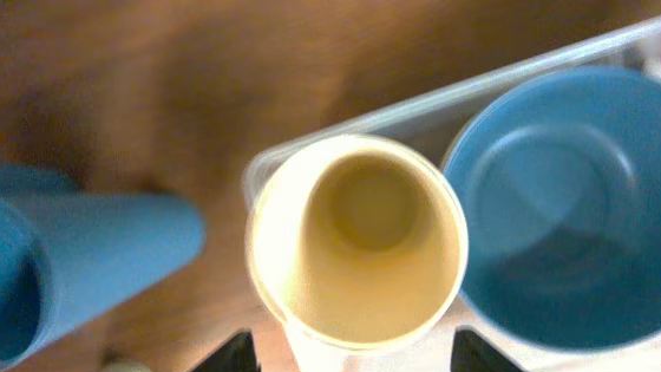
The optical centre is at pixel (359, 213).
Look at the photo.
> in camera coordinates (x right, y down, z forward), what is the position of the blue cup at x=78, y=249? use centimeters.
(-15.1, 2.0, 20.5)
